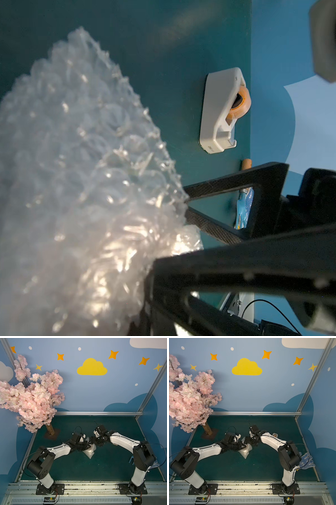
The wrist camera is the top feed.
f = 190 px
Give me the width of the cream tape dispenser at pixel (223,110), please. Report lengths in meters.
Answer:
0.067 m
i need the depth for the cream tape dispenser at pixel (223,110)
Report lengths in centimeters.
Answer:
27.0 cm
